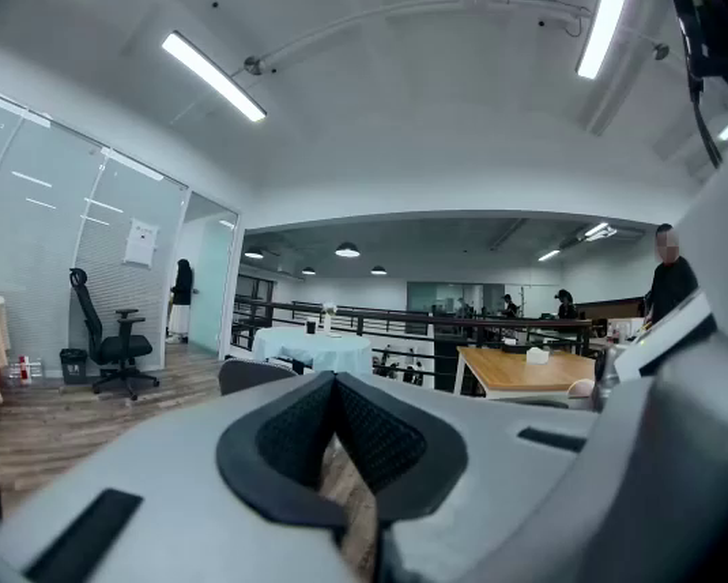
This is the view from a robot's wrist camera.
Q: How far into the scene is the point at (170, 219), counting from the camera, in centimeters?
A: 170.7
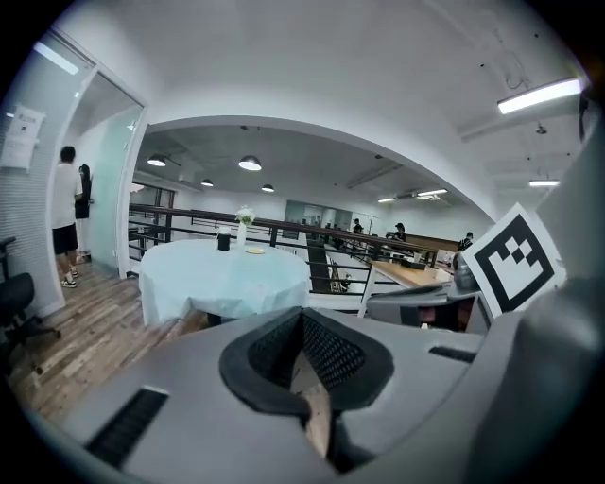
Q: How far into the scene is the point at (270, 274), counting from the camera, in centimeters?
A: 66.1
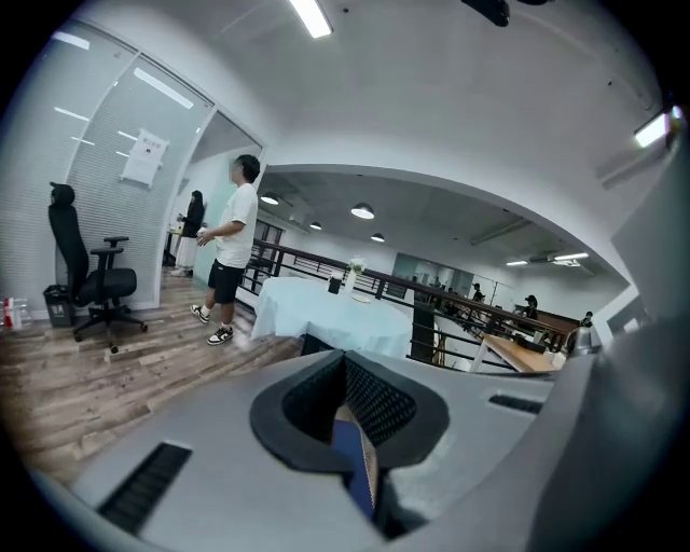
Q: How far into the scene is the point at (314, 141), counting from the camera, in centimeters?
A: 187.3
